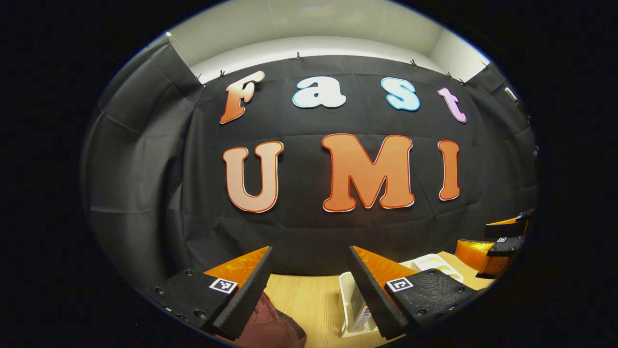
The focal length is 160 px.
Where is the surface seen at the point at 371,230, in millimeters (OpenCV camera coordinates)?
(255, 239, 543)

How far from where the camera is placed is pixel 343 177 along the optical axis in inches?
21.08

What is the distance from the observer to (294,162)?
1.850 feet

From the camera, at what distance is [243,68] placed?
2.091 feet

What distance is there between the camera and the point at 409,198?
20.26 inches

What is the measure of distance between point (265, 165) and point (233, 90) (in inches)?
20.91

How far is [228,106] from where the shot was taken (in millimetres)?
630

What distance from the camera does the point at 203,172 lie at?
2.095 ft

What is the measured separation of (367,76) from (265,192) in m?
0.760

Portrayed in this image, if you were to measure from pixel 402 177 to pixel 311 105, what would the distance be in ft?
1.599

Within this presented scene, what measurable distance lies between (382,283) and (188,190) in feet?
2.639

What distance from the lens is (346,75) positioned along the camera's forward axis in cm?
56.2

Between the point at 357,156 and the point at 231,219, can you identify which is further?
the point at 231,219

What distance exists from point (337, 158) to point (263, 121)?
0.356 metres

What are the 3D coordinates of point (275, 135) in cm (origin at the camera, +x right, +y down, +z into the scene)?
(-12.4, -18.9, 57.9)

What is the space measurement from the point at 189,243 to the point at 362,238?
79.1cm

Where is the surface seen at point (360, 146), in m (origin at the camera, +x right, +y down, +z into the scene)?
(0.198, -0.131, 0.535)

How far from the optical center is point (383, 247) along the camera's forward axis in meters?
0.547

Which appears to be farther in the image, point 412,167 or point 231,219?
point 231,219

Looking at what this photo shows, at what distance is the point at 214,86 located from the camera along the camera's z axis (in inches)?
25.95
